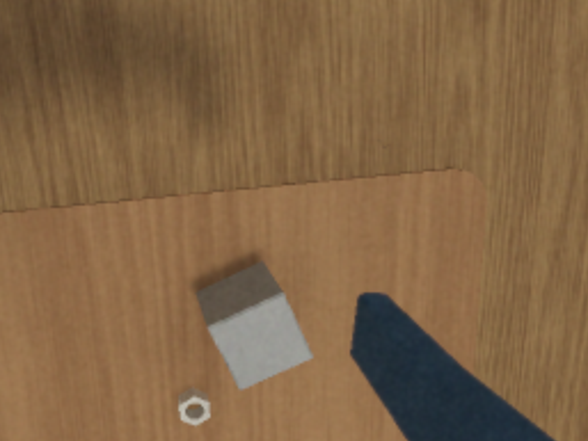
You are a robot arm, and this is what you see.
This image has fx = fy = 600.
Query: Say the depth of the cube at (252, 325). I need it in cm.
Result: Roughly 22.6 cm.
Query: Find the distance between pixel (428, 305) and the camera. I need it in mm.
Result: Estimated at 284 mm.
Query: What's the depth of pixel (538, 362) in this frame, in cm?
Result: The camera is 31.2 cm from pixel (538, 362).
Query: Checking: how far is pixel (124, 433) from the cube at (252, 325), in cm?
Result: About 8.9 cm apart.
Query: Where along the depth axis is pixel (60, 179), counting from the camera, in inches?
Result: The camera is 8.6 in from pixel (60, 179).
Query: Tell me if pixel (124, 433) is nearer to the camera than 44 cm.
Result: yes
